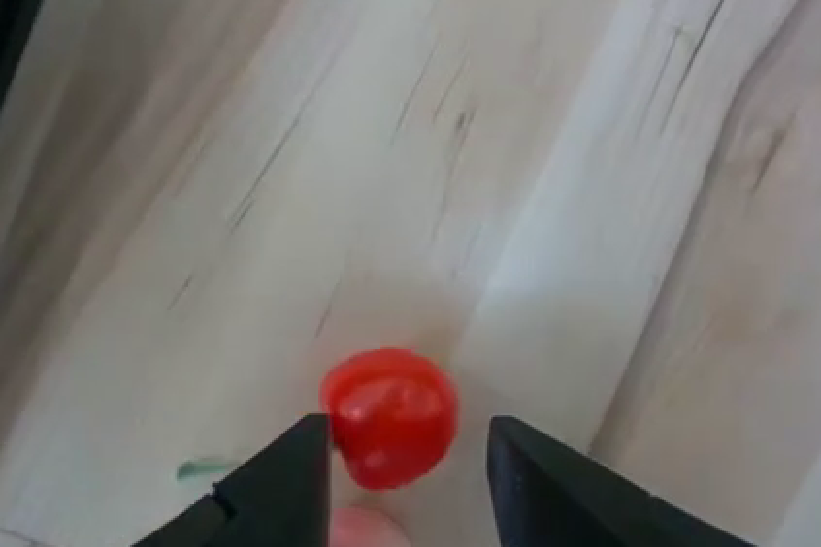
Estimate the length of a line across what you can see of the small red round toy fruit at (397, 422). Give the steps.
True size ≈ 2.3 cm
Edges: (363, 353), (423, 473)
Size in the image = √((423 - 363)² + (473 - 353)²) = 134 px
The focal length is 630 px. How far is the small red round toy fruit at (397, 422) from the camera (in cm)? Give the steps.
Depth = focal length × true size / size in the image = 630 × 2.3 / 134 = 10.8 cm
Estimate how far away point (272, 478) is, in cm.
8.0
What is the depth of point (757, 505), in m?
0.14
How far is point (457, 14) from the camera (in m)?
0.11
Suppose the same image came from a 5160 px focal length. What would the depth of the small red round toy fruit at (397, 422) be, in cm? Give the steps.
Depth = focal length × true size / size in the image = 5160 × 2.3 / 134 = 88.6 cm
